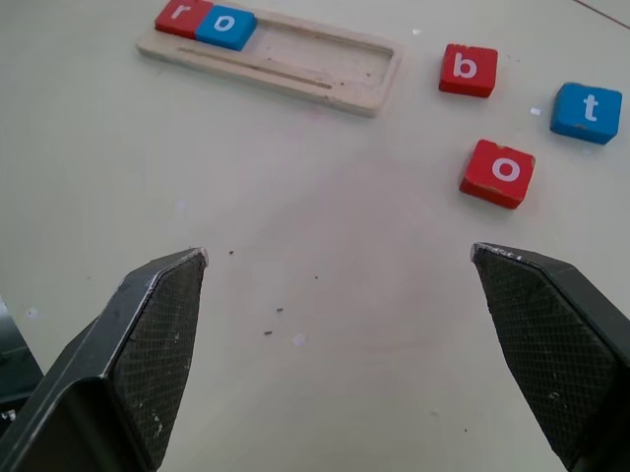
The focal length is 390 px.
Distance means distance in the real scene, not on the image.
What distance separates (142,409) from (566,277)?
0.259ft

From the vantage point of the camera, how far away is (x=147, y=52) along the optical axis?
276 mm

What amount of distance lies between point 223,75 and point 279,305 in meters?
0.17

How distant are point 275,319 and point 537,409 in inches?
5.07

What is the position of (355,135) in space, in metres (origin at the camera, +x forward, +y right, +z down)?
(0.233, 0.027, -0.060)

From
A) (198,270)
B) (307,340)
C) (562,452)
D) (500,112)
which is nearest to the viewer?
(562,452)

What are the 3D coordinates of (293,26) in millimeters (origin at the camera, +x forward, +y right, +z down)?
(273, -12, -148)

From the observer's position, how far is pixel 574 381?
65 millimetres

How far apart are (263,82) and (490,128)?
146 mm

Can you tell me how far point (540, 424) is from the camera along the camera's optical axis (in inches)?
2.93

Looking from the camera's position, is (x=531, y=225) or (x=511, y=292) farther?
(x=531, y=225)

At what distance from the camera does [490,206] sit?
8.04 inches

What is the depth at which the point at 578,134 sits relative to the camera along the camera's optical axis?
217 mm

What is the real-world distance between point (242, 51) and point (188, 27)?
4.3 cm

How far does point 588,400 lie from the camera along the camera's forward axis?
62mm

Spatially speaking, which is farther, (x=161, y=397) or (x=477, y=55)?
(x=477, y=55)

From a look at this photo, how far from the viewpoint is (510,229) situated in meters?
0.20

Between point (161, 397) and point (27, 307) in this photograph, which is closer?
point (161, 397)

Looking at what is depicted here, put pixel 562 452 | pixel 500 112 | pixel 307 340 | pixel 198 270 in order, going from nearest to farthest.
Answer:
pixel 562 452 → pixel 198 270 → pixel 307 340 → pixel 500 112

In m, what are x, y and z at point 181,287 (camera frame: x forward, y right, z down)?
(0.084, -0.028, 0.011)

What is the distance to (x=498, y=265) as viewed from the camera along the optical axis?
3.58 inches

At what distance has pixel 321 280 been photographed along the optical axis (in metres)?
0.20

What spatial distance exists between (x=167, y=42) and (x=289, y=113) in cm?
11.4
